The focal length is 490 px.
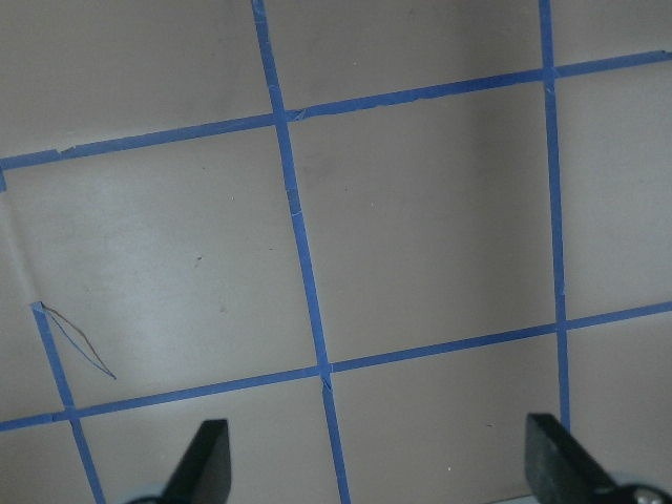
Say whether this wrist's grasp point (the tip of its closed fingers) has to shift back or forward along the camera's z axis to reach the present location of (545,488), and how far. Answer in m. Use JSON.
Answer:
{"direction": "back", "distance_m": 0.029}

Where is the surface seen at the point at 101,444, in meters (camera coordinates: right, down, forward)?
(-0.233, 0.190, 0.480)

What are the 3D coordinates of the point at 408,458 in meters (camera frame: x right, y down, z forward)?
(0.074, 0.215, 0.508)

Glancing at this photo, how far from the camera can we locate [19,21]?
15.33 inches

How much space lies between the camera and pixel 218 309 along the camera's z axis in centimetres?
45.7

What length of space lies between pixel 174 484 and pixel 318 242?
34.4 centimetres

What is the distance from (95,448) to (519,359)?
43.1cm

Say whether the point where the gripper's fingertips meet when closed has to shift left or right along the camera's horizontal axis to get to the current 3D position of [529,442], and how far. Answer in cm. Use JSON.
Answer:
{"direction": "right", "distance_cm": 4.4}

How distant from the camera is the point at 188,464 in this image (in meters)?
0.12

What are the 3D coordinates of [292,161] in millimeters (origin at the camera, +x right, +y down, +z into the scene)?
(-40, -80, 430)

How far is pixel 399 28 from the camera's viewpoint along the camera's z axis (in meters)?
0.41

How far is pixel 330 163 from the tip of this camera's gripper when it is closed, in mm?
306

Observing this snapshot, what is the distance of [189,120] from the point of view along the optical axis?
0.42 m

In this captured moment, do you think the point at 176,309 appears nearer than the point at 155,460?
Yes

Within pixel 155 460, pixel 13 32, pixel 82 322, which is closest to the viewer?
pixel 13 32

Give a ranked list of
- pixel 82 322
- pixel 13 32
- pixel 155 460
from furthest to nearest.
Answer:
pixel 155 460
pixel 82 322
pixel 13 32

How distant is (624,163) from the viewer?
452 mm

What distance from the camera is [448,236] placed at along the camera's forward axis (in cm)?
45.6

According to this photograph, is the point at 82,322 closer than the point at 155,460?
Yes

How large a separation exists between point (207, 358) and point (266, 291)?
0.09 meters

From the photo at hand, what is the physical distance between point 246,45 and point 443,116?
0.586 ft

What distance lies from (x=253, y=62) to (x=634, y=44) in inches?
13.13

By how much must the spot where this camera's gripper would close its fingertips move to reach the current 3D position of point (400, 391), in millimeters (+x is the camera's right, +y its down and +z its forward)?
(51, 82, 330)

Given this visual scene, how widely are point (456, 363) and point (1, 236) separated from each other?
436mm

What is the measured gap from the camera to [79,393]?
0.47 m

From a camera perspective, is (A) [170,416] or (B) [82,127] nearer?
(B) [82,127]

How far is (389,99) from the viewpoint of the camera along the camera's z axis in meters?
0.42
